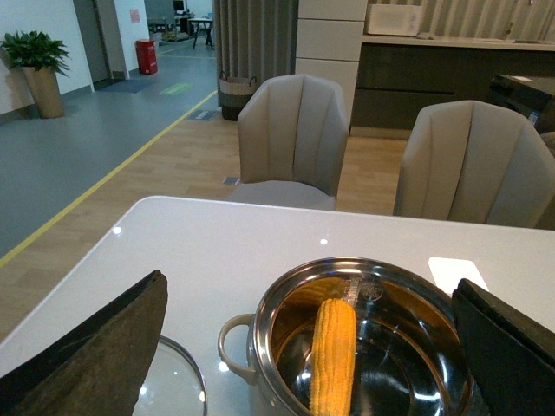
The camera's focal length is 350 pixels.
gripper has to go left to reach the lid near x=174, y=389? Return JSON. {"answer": true}
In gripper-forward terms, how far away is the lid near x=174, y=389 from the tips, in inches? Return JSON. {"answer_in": 7.4}
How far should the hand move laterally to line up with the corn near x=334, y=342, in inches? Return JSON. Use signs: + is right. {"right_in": 2.1}
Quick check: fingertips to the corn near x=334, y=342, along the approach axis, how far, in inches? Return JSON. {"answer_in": 6.9}
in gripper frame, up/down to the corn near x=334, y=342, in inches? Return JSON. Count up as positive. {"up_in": -9.4}
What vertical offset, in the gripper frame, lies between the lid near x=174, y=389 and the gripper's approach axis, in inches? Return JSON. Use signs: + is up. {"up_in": -13.4}
